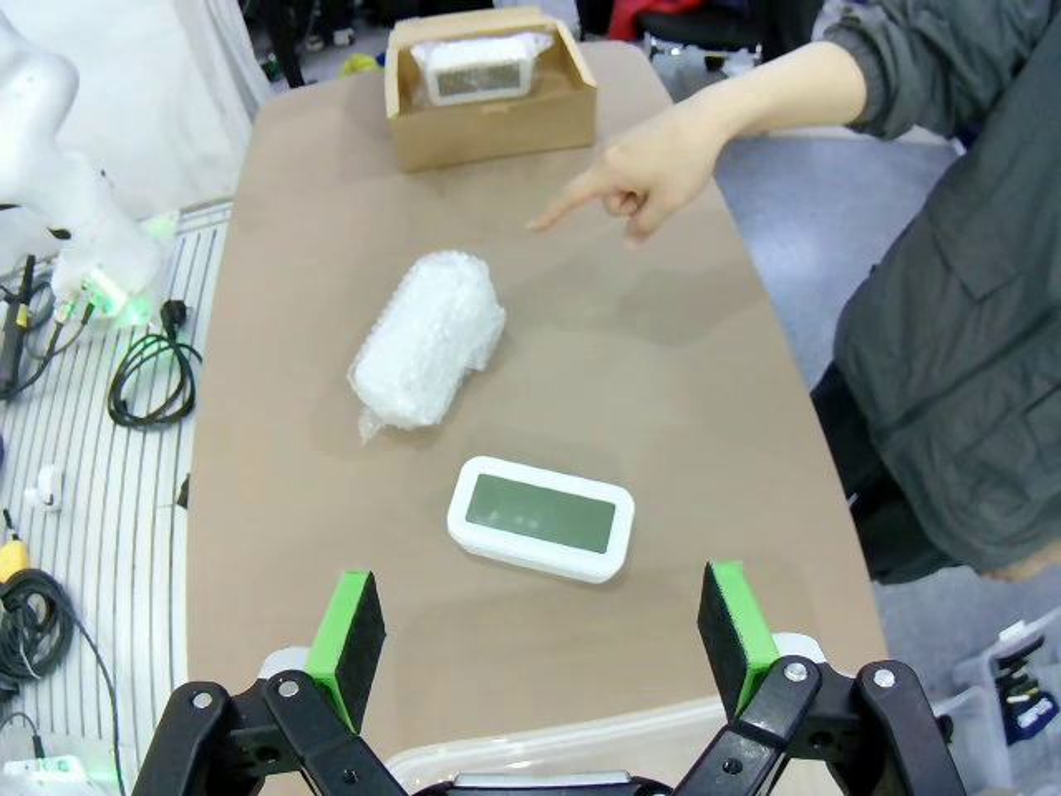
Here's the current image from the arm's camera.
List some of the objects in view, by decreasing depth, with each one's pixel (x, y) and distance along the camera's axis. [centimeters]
1. black chair: [770, 29], 183.0 cm
2. bubble wrap package: [455, 72], 69.1 cm
3. cardboard box: [561, 111], 64.4 cm
4. bubble wrap package: [445, 319], 48.9 cm
5. white digital device: [567, 526], 44.0 cm
6. clear plastic container: [663, 745], 40.4 cm

